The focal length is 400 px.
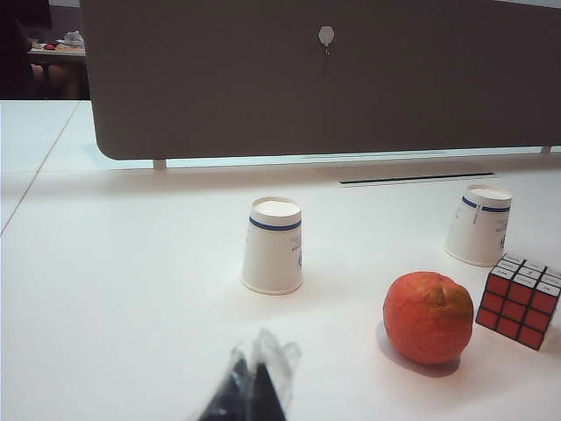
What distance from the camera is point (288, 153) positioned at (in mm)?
821

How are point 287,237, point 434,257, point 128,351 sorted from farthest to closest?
point 434,257, point 287,237, point 128,351

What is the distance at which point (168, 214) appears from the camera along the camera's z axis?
0.58 metres

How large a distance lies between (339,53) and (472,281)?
1.641 ft

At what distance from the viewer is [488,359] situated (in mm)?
354

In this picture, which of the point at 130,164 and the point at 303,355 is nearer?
the point at 303,355

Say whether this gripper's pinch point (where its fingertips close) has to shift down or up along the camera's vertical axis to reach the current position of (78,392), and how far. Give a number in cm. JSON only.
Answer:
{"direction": "down", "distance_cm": 9.6}

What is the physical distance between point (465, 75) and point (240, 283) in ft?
2.40

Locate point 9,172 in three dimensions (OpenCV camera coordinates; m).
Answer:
(-0.480, -0.068, 0.688)

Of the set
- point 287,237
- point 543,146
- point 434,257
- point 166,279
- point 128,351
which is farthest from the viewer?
point 543,146

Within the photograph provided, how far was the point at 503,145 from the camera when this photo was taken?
100.8 cm

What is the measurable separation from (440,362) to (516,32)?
84.2cm

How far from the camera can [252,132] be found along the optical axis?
2.539 feet

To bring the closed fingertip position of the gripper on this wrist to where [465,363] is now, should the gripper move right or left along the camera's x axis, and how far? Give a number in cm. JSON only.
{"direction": "right", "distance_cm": 16.3}

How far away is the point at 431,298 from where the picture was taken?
1.044 feet

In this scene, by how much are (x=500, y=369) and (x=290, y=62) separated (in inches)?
23.60

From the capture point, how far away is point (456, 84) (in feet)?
2.89

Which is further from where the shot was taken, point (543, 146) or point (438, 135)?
point (543, 146)

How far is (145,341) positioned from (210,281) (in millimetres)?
102

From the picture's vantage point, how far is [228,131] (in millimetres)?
758

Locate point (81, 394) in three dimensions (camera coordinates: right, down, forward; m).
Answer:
(-0.151, 0.134, 0.294)

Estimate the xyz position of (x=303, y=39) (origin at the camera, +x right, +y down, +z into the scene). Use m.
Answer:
(0.029, -0.314, 0.731)

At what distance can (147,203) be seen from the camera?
61.0 centimetres

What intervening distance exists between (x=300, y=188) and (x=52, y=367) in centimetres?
48.0

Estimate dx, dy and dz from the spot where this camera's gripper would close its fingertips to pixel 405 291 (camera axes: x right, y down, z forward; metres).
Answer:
(0.107, 0.029, 0.237)

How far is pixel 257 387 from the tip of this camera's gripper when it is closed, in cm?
23.7

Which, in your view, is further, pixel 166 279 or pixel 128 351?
pixel 166 279
